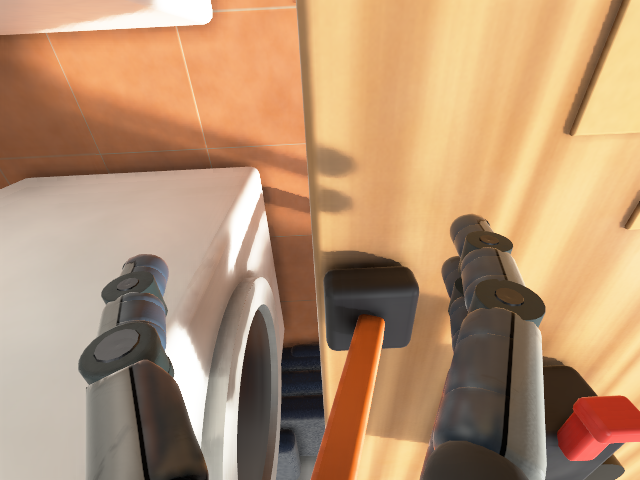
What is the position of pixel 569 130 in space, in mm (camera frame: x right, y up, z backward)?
(109, 48, -126)

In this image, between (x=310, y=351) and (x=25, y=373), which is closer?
(x=25, y=373)

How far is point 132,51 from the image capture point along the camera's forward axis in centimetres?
68.5

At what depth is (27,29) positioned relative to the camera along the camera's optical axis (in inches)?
22.73

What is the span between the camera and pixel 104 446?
5.3 centimetres

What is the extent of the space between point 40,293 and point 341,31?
50.3cm

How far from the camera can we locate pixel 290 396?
1.13 meters

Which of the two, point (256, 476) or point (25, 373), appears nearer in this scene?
point (25, 373)

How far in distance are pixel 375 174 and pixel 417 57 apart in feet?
0.15

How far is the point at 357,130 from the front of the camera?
12.4 centimetres

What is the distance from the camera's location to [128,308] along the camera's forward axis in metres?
0.08

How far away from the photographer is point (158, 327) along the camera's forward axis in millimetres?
84

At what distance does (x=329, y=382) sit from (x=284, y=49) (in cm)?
74.0

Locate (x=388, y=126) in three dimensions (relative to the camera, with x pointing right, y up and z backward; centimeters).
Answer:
(2.9, 4.8, -12.3)

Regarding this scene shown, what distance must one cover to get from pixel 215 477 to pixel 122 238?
1.301 feet

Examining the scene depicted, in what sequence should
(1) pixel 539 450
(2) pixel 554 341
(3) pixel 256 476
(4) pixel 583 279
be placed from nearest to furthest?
(1) pixel 539 450 < (4) pixel 583 279 < (2) pixel 554 341 < (3) pixel 256 476

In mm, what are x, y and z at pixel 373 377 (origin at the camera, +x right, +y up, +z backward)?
(23, -59, -123)

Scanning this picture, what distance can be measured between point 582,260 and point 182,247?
48.5 cm

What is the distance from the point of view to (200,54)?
0.69 meters

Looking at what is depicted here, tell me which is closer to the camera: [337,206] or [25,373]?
[337,206]

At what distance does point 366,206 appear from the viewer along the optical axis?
0.14 metres

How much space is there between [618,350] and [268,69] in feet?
2.58

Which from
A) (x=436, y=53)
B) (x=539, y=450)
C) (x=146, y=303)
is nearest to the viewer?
(x=539, y=450)
